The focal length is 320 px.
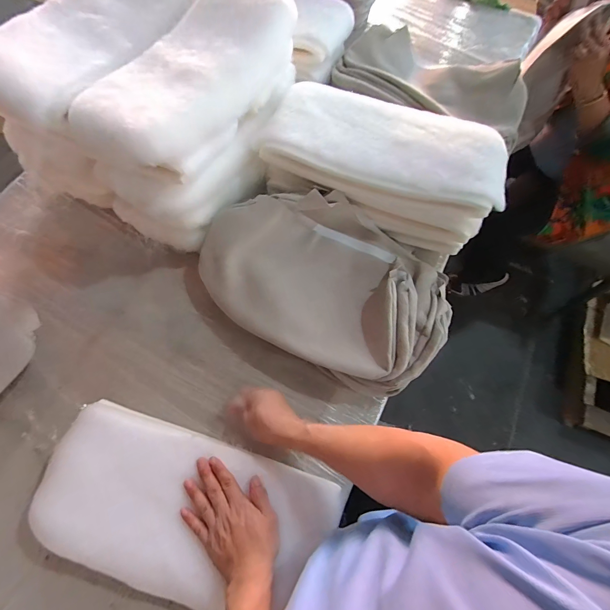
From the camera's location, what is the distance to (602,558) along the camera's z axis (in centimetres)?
16.8

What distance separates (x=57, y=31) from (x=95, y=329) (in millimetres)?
545

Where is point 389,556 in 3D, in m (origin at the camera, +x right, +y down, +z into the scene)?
(0.083, 0.248, 0.315)

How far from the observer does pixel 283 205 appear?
2.107ft

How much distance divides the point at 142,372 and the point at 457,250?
68.9 centimetres

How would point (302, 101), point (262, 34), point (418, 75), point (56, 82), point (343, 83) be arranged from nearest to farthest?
point (56, 82)
point (262, 34)
point (302, 101)
point (343, 83)
point (418, 75)

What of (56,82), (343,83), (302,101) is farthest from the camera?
(343,83)

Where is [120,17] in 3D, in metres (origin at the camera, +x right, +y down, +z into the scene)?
(-0.350, -0.546, 0.606)

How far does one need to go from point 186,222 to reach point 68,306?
30.9 centimetres

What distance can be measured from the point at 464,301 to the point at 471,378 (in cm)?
32.9

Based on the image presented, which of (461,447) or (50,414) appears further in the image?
(50,414)

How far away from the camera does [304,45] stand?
694mm

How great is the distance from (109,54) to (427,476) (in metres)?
0.84

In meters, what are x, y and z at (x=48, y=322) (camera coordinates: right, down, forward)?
(-0.516, 0.035, 0.643)

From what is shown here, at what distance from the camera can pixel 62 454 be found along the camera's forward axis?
0.49 metres

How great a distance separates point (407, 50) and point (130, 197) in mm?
781

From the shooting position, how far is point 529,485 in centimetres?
25.5

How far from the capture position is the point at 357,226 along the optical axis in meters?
0.71

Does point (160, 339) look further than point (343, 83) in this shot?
No

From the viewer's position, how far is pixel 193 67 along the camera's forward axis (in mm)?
539

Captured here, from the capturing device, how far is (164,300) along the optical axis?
26.60 inches

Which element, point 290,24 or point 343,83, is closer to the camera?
point 290,24

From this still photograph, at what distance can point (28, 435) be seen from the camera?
593 millimetres
